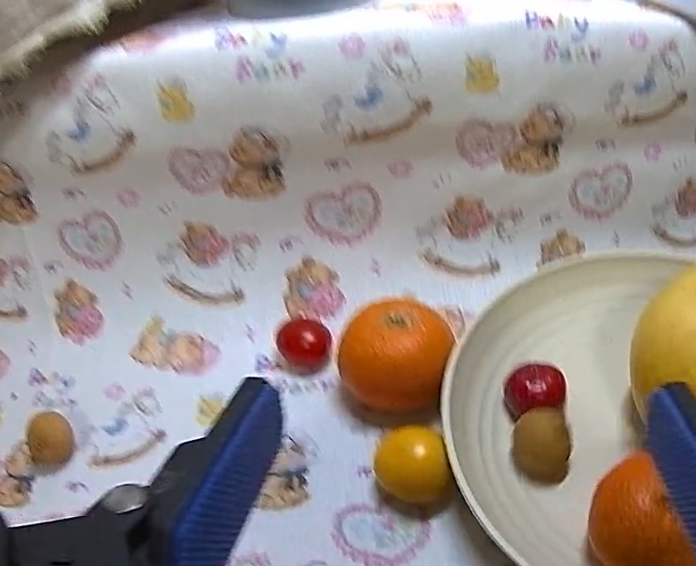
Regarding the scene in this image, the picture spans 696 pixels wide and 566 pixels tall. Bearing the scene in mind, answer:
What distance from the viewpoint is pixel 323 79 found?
22.1cm

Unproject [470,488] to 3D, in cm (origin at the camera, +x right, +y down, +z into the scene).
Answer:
(3.9, 7.0, 17.6)

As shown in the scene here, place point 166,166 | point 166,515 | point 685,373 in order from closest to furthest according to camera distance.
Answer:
point 166,515 → point 685,373 → point 166,166

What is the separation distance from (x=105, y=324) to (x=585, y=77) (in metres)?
0.272

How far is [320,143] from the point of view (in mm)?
240

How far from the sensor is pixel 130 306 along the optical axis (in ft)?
0.926

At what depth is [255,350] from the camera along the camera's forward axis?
0.274m

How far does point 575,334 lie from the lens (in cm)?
24.9

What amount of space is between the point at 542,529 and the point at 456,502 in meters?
0.035

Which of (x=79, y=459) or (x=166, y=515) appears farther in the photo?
(x=79, y=459)

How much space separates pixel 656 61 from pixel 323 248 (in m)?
0.187

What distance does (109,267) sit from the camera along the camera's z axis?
0.274 metres

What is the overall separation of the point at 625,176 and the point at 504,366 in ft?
0.400

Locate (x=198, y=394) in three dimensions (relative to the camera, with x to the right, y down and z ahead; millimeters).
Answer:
(-73, 53, 257)

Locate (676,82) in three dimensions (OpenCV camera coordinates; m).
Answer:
(0.158, -0.097, 0.224)

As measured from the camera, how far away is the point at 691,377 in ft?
0.497

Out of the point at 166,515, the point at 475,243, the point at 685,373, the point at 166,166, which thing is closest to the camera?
the point at 166,515

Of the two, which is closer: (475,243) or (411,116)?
(411,116)

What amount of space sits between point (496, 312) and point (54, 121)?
0.721 feet

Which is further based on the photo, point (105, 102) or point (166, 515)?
point (105, 102)

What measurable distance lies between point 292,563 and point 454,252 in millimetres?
170

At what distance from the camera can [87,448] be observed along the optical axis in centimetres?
23.4

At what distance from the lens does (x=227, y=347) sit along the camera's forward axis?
0.909ft
